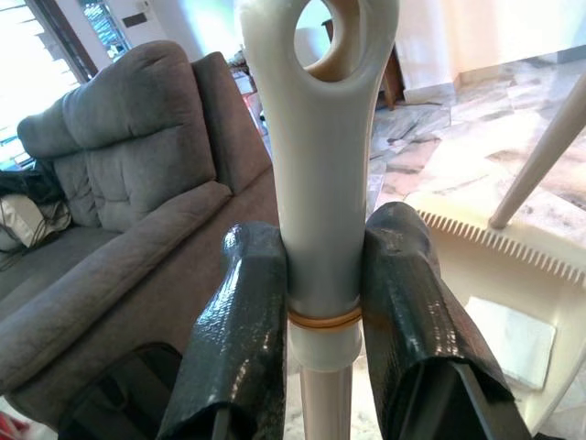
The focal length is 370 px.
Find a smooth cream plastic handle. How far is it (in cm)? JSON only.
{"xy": [318, 105], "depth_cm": 6.6}
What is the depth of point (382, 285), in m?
0.076
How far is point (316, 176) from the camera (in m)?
0.075
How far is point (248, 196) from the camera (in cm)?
109.8
